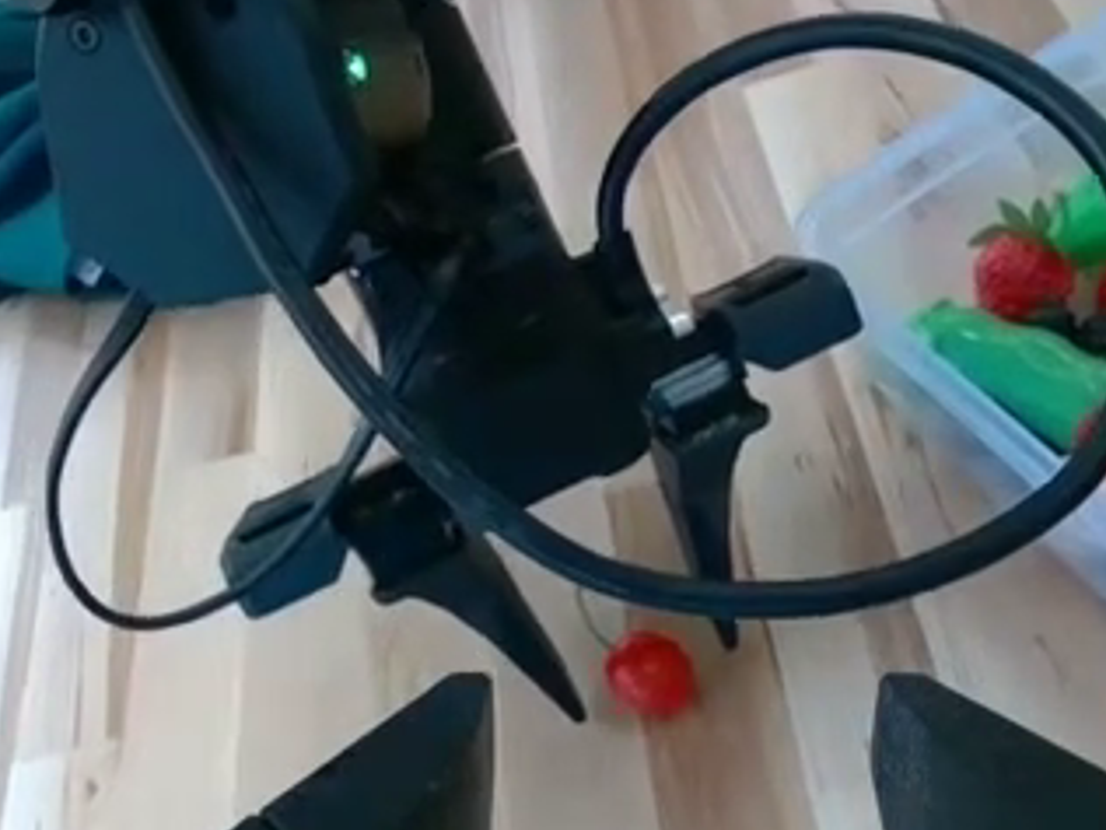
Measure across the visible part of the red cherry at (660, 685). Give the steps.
Physical span ≈ 2.7 cm
Opposite edges: (620, 645), (684, 709)
Apparent span = √((684 - 620)² + (709 - 645)²) = 91 px
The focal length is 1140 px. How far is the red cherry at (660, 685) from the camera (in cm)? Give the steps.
Distance from the camera = focal length × physical span / apparent span = 1140 × 2.7 / 91 = 33.8 cm
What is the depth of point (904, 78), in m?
0.45
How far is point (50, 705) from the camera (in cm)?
39.9
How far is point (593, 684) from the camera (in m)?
0.35
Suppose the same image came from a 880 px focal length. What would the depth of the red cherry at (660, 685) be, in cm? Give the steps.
Distance from the camera = focal length × physical span / apparent span = 880 × 2.7 / 91 = 26.1 cm
